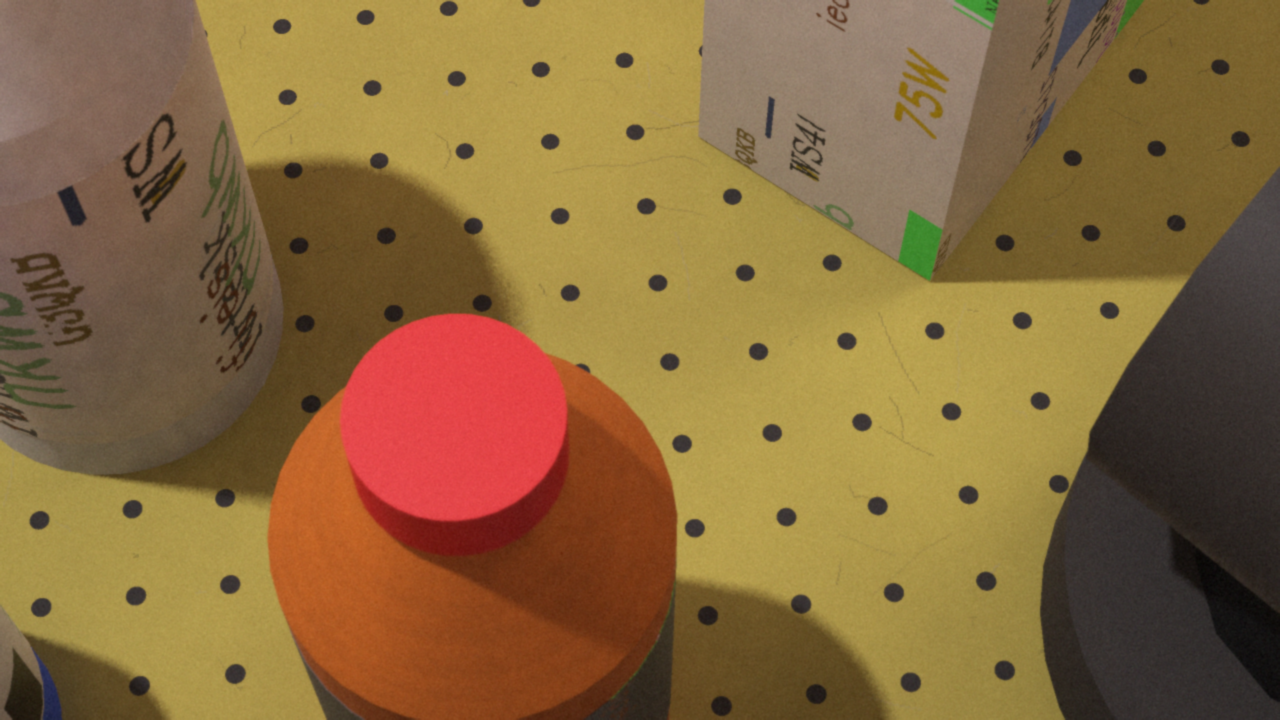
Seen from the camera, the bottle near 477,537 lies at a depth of 12.1 inches.
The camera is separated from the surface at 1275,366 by 12.7 inches.
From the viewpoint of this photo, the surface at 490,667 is 12.9 inches away.
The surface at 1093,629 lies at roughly 15.7 inches from the camera.
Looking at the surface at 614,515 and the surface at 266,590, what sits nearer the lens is the surface at 614,515.
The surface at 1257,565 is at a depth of 13.4 inches.
